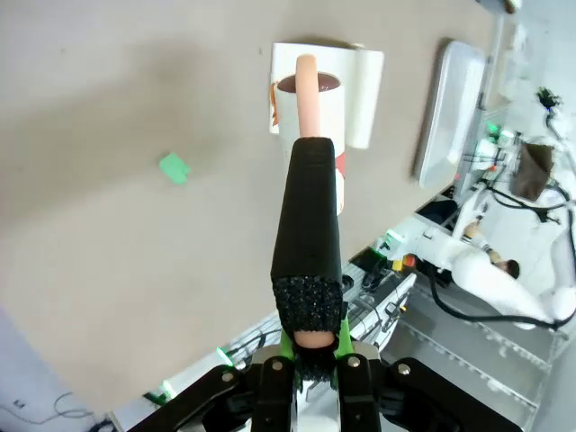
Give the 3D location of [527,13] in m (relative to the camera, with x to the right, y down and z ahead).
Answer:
(2.423, -2.116, 2.167)

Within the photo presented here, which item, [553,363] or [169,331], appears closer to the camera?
[169,331]

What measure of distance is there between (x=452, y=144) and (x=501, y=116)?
5.979ft

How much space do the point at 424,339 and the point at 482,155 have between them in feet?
7.46

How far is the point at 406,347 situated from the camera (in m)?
3.16

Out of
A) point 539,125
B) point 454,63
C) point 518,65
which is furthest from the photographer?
point 539,125

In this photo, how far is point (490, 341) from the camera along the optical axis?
3133 millimetres

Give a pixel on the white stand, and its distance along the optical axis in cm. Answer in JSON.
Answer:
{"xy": [367, 89], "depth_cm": 31.1}

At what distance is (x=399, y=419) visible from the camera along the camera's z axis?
93mm

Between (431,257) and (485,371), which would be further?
(485,371)

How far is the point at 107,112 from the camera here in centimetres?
22.7

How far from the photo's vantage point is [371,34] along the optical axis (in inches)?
15.80

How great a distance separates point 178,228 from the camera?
1.109 feet

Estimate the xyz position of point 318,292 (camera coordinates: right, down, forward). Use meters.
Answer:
(0.008, 0.020, 0.090)

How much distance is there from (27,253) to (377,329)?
1.35 metres

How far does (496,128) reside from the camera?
2.08m

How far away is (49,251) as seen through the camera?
238 millimetres

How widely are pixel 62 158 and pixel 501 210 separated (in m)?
4.05

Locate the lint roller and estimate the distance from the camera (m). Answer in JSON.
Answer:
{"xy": [306, 108], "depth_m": 0.148}
